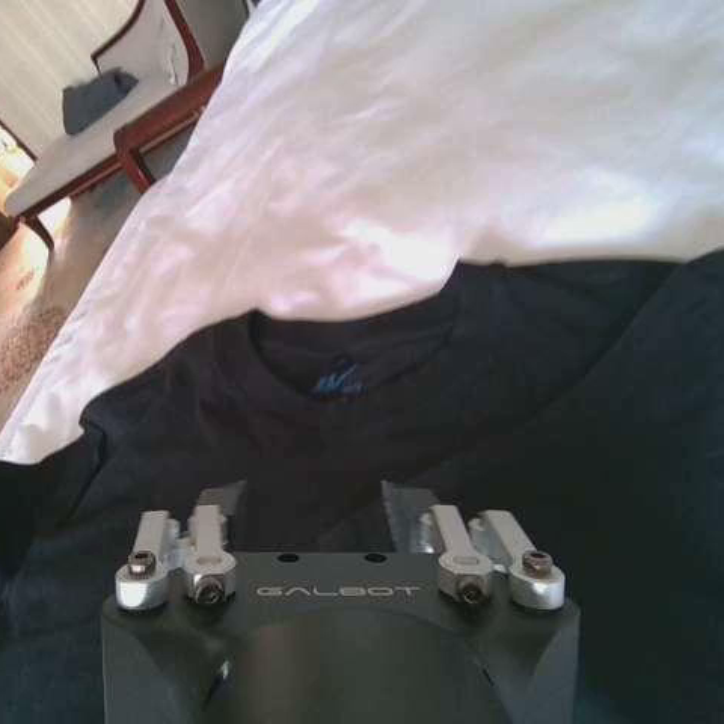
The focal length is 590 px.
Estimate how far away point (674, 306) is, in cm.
26.9
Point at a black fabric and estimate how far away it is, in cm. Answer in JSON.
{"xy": [86, 101], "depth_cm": 328.6}
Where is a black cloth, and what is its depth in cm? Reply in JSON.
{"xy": [585, 398], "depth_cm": 27.5}
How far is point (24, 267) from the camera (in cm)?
370.4
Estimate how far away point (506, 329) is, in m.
0.324
